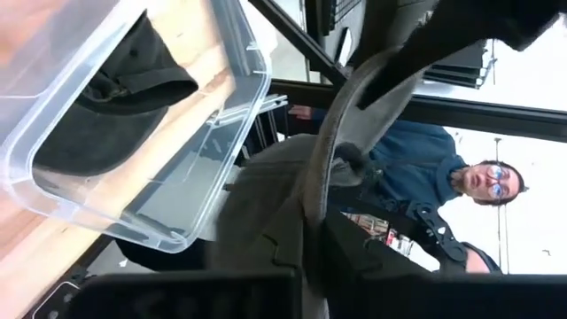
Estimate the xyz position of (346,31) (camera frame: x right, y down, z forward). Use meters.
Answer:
(0.184, -0.395, 0.863)

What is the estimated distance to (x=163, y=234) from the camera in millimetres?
275

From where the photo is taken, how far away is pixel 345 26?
842 millimetres

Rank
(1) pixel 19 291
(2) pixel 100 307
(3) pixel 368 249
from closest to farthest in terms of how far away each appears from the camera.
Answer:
(2) pixel 100 307 < (3) pixel 368 249 < (1) pixel 19 291

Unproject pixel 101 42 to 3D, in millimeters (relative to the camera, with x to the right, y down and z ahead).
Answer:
(-117, -76, 179)

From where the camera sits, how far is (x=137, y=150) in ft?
1.277

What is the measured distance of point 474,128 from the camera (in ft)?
1.359

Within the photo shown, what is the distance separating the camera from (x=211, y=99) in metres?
0.503

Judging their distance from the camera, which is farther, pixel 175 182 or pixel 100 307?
pixel 175 182

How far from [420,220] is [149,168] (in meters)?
0.528

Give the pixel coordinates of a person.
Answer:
[460, 185]

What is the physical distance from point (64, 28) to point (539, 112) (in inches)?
22.30

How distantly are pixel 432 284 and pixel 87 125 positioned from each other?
35.9 cm

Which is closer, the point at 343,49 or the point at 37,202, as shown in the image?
the point at 37,202

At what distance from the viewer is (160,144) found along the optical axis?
0.424 meters

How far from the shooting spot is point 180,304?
1.44 inches

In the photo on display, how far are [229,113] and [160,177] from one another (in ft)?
0.544

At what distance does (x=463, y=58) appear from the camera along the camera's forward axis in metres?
3.359
